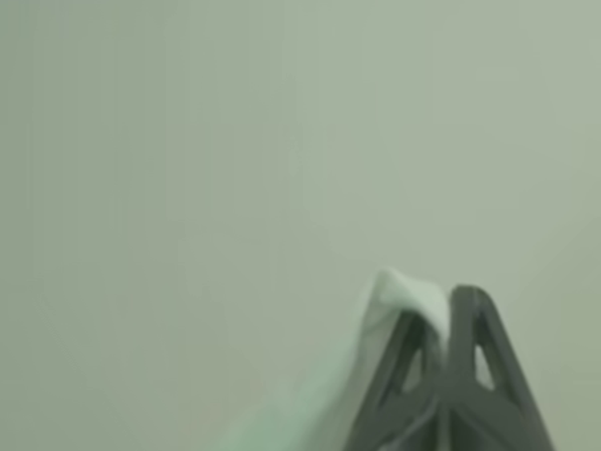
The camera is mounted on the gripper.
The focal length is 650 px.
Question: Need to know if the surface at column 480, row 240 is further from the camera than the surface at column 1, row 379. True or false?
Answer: true

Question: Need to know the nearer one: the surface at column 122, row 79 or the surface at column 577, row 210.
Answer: the surface at column 122, row 79

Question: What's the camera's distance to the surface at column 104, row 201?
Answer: Estimated at 52.4cm.

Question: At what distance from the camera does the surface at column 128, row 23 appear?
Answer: That's 52.7cm.

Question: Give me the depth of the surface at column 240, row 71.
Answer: Looks like 55.7cm.

